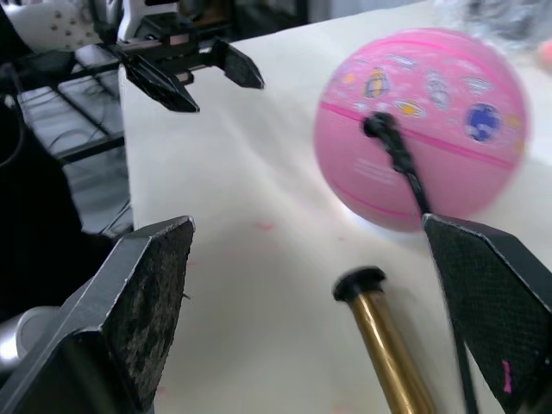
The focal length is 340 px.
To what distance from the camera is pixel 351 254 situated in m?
0.311

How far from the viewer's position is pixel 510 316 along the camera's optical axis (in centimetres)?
6.5

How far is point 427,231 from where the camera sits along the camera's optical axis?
10.2cm

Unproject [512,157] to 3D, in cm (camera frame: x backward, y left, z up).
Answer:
(-22.5, -16.2, 3.4)

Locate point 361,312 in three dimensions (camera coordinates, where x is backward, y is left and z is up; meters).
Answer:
(-0.251, -0.065, -0.079)

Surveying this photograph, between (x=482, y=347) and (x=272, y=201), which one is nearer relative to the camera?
(x=482, y=347)

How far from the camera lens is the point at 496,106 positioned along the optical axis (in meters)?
0.219

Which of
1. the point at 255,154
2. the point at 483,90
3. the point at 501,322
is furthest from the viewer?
the point at 255,154

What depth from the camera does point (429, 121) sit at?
22.8cm

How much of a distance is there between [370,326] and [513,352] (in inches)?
7.50

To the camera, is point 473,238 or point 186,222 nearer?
point 473,238

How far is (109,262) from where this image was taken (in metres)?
0.065

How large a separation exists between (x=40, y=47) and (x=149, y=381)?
1.249 ft

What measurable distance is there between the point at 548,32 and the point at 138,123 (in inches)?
25.40

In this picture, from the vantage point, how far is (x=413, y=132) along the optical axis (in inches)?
9.17

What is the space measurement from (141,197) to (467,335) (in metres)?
0.375

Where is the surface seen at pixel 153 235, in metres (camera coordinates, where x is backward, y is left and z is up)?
(-0.072, 0.026, -0.006)

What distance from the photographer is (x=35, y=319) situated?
323 millimetres

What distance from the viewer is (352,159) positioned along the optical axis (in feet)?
0.867

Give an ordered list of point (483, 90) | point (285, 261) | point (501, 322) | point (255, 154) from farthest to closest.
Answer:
point (255, 154) > point (285, 261) > point (483, 90) > point (501, 322)

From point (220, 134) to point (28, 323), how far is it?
0.983ft
